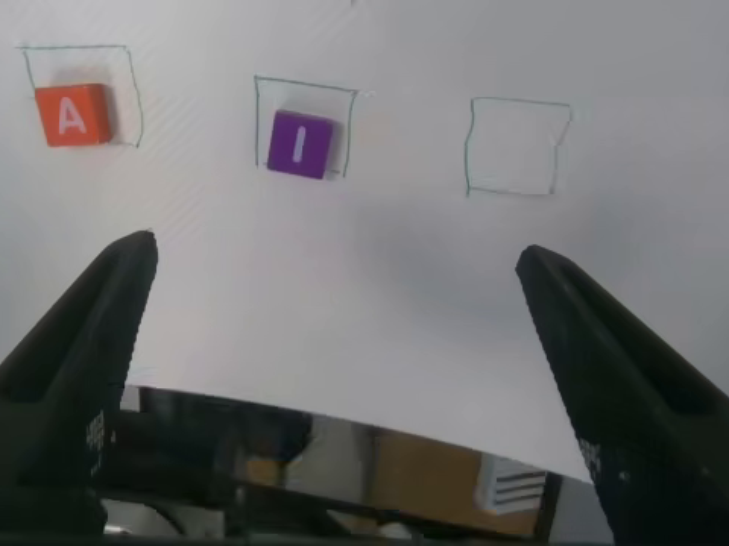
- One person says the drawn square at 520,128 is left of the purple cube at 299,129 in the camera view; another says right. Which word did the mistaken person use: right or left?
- left
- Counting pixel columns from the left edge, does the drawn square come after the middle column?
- yes
